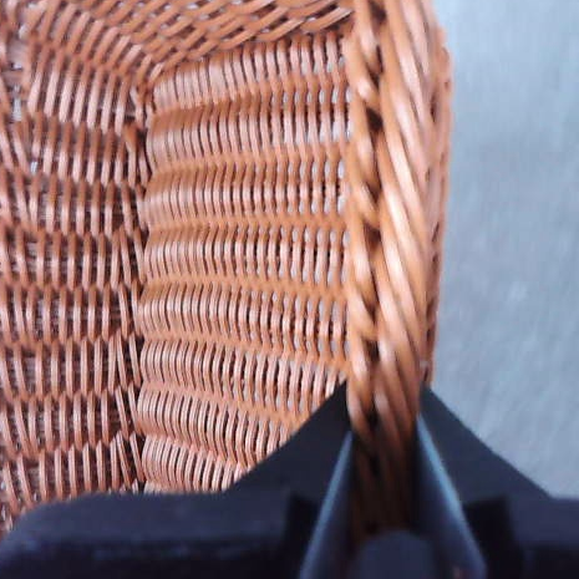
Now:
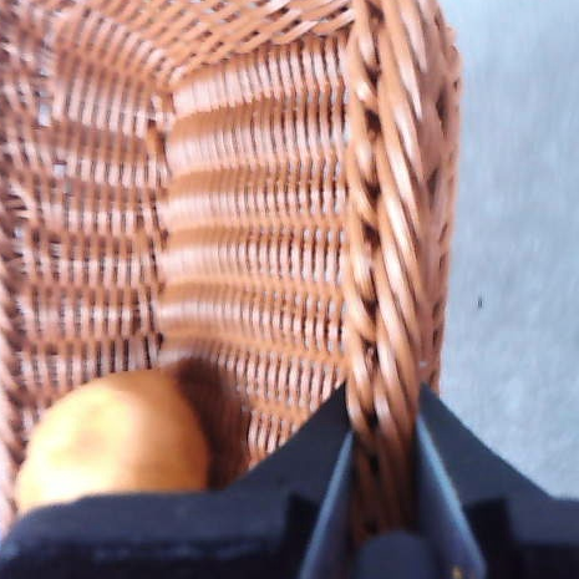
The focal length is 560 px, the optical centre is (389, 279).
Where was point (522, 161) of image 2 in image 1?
[457, 242]
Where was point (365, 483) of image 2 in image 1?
on the gripper
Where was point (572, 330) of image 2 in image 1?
[480, 390]
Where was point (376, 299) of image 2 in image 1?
moved
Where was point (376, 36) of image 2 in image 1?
moved
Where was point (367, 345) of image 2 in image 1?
moved
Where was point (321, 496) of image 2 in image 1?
on the gripper
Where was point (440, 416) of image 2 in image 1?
on the gripper
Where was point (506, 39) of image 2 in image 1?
[457, 138]
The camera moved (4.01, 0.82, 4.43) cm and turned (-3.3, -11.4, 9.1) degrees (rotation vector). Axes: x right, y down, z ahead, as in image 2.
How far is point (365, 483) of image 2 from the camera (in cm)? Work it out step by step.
Match in image 1: it moves with the camera, so can't triangulate
Depth by eye ≈ 9.9 cm
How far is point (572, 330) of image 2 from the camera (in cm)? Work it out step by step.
Match in image 1: (480, 390)
Lens distortion: small
Without the rotation = (480, 390) rotated by (3.3, 11.4, -9.1) degrees = (613, 337)
Disparity in x = 613 − 572 = 41 px
Pixels from centre = 613 − 389 = 224 px
Depth = (focal length × move right − pixels from centre × move ahead) ÷ disparity = (560 × 4.01 − 224 × 4.43) ÷ 41 = (2245.6 − 992.32) ÷ 41 = 1253.28 ÷ 41 = 30.6 cm
